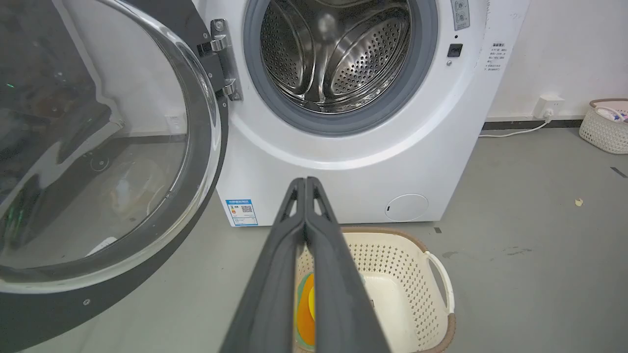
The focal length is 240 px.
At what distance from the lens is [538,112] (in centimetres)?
101.2

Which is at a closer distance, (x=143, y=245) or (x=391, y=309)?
(x=143, y=245)

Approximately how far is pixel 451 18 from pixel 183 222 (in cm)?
51.4

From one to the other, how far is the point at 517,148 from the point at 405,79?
858 mm

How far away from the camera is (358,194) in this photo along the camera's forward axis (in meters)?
0.609

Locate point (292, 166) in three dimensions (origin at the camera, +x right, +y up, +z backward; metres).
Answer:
(-0.042, 0.010, -0.553)

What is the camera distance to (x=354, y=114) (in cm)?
50.0

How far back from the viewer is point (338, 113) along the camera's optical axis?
505 mm

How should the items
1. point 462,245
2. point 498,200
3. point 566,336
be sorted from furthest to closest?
point 498,200 > point 462,245 > point 566,336

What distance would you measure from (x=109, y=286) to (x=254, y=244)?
1.285 ft

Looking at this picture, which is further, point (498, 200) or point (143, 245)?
point (498, 200)

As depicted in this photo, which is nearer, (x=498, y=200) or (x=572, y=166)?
(x=498, y=200)

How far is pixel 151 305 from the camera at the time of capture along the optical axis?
0.569 metres

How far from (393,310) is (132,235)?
1.709 ft

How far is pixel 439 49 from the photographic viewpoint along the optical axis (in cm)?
41.4

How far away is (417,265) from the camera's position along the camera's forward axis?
1.609 ft

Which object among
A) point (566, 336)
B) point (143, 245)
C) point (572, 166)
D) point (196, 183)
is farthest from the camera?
point (572, 166)

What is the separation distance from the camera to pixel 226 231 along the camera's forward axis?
72.9 centimetres

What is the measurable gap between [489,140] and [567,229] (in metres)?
0.481

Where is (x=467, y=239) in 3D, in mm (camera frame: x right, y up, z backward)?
(442, -193, -661)

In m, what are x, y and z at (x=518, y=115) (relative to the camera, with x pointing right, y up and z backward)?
(0.941, 0.251, -1.041)

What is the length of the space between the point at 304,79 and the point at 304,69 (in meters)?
0.023

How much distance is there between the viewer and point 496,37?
0.379m
